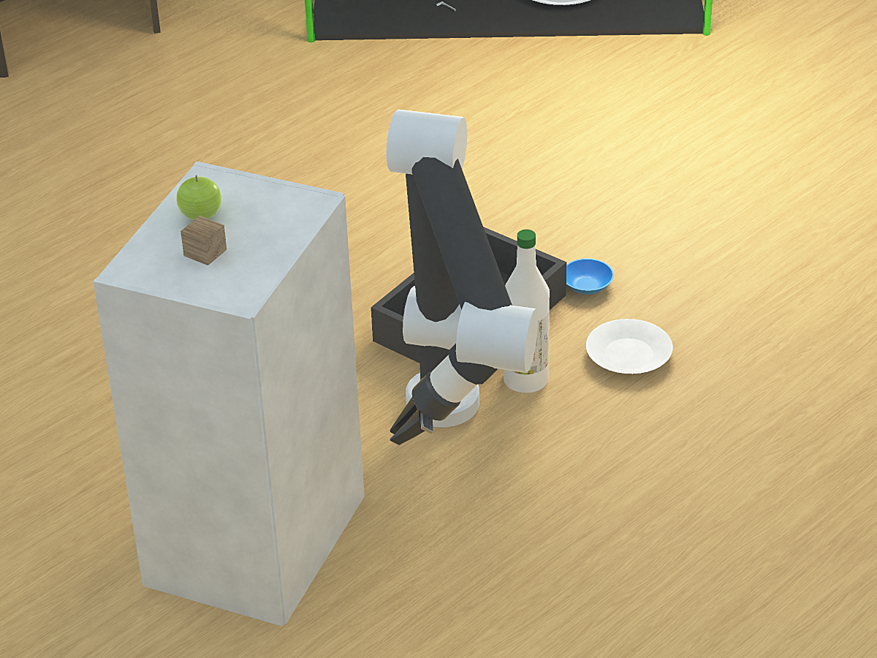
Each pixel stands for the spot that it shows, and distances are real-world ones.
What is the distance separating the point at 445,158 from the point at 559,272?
0.645m

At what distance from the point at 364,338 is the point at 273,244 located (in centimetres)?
78.1

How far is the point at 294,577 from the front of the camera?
121.09 inches

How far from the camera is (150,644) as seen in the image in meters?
3.058

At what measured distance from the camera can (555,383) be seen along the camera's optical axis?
3497mm

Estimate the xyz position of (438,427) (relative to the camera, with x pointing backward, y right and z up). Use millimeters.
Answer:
(-3417, -1, -162)

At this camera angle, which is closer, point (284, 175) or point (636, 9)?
point (284, 175)

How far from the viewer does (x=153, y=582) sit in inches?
123.44

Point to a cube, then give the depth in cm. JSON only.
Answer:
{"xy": [203, 240], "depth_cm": 278.1}

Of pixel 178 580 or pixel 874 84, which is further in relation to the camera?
pixel 874 84

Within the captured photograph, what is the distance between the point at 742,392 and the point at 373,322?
2.098 feet

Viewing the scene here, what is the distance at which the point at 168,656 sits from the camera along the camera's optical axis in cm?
304.0

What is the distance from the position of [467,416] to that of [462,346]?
464mm

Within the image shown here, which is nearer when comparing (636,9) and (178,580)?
(178,580)

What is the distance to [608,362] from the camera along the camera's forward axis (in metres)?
3.528

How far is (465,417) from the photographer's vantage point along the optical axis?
3.415m

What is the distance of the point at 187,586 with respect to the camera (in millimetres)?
3110

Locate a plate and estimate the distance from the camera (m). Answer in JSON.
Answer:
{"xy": [629, 346], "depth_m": 3.562}

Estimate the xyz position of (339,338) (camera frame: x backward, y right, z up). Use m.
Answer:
(-3.031, -0.145, -0.014)
